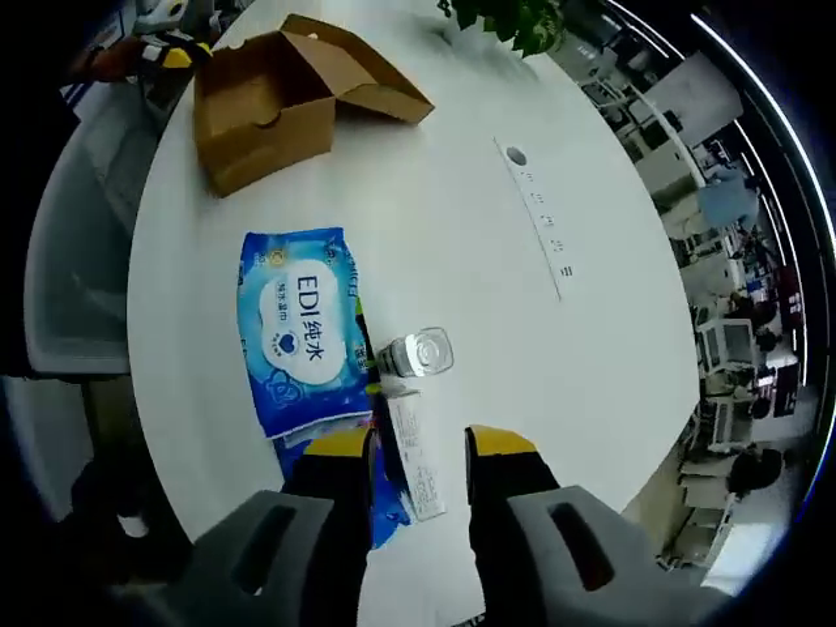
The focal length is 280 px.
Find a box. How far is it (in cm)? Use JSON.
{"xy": [268, 94], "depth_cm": 29.4}
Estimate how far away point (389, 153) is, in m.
0.330
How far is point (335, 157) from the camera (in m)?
0.306
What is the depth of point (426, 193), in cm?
33.1
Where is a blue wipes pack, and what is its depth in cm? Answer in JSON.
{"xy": [303, 345], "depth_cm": 22.1}
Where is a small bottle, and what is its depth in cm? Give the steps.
Pixel: (422, 353)
Edges: (407, 336), (421, 375)
Size in pixels = sqrt((421 - 407)**2 + (375 - 336)**2) = 41 px
Physical size ~ 2.5 cm
Distance = focal length * physical size / size in pixels = 280 * 2.5 / 41 = 17.1 cm
